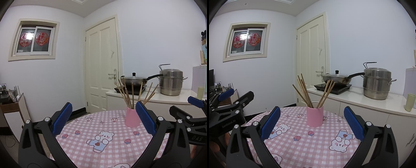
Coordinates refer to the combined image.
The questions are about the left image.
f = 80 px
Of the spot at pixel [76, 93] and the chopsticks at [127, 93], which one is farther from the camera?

The spot at pixel [76, 93].

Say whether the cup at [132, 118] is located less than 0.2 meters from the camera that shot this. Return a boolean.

False

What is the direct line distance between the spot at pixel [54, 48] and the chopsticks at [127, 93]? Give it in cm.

Approx. 155.5 centimeters.

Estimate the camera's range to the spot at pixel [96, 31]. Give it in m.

Approx. 1.471 meters.

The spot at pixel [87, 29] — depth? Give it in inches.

Approx. 63.5 inches.

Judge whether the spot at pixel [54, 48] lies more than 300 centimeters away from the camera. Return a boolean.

False

